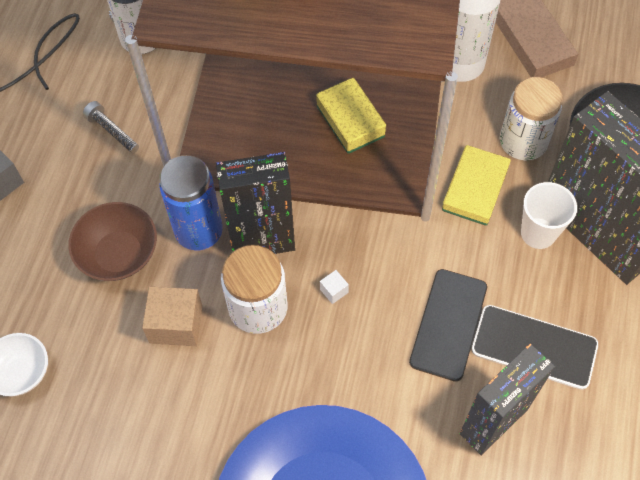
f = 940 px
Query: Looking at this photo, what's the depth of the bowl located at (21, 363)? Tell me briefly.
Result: The bowl located at (21, 363) sits about 1.21 metres away.
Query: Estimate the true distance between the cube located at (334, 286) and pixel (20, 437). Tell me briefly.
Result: Just about 0.44 metres.
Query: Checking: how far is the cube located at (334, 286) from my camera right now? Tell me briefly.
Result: 1.23 metres from the camera.
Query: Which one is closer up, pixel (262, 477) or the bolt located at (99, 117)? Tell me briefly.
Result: Pixel (262, 477) is nearer.
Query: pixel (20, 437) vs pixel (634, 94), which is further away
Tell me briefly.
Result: Pixel (634, 94), it's more distant.
